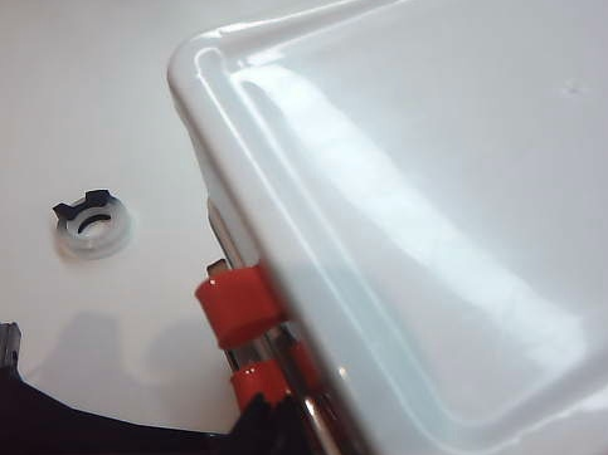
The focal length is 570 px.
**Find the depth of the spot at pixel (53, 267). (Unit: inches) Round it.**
16 inches.

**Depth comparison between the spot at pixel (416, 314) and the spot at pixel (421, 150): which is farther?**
The spot at pixel (421, 150).

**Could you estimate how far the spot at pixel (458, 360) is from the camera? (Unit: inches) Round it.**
4 inches.

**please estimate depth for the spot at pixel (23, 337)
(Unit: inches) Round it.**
15 inches.

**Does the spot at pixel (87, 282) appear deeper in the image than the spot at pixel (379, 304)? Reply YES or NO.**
YES.

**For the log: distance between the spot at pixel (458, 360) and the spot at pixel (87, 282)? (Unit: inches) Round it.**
14 inches.

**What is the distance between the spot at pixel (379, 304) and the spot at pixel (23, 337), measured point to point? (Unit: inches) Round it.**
14 inches.

